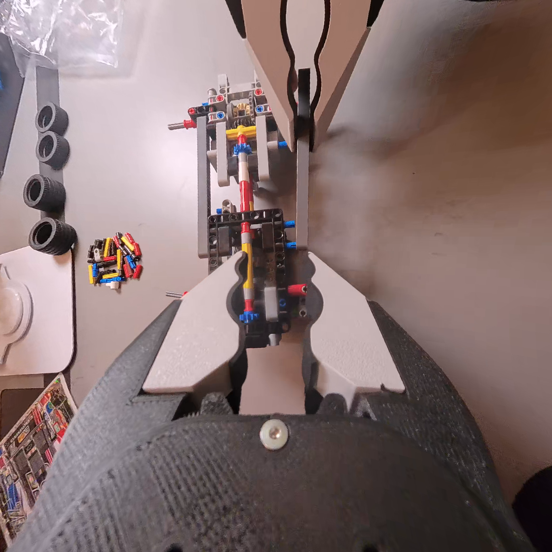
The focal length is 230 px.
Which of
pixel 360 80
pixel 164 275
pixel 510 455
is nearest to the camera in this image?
pixel 510 455

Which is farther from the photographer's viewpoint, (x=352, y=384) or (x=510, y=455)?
(x=510, y=455)

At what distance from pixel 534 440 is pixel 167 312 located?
23.8 cm

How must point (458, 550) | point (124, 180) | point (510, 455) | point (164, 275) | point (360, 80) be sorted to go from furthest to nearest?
point (124, 180) > point (164, 275) > point (360, 80) > point (510, 455) > point (458, 550)

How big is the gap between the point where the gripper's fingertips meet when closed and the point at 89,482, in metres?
0.126

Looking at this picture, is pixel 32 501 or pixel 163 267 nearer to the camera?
pixel 163 267

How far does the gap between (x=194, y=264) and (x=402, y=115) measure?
0.227m

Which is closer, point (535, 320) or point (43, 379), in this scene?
point (535, 320)

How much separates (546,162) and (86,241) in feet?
1.452

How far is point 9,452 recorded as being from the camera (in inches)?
11.82

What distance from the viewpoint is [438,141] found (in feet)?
0.591

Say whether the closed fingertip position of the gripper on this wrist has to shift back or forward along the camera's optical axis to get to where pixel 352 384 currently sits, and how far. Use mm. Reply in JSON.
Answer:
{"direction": "back", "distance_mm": 89}

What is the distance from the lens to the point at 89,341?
0.274 m

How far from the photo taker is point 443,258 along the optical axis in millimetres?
174

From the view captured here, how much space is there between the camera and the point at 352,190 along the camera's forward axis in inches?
7.75

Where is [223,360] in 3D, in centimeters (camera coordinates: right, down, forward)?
(-1.6, 2.5, 7.0)

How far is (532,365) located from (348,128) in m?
0.222

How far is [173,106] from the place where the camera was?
0.858 feet

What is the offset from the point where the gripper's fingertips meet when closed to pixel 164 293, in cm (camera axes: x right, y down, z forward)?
(-11.9, 3.3, 9.5)

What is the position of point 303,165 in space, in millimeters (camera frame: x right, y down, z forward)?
(18, -74, 155)

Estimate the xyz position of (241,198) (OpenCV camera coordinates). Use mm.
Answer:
(-25, -56, 166)

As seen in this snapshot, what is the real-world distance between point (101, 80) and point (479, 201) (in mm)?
445

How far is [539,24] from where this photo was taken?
0.166 meters

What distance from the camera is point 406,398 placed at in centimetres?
6.1

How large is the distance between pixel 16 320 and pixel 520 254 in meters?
0.528

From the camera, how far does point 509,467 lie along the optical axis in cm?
15.4

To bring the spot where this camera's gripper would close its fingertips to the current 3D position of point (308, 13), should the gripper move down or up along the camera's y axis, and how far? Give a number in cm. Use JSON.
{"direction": "up", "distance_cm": 23.5}
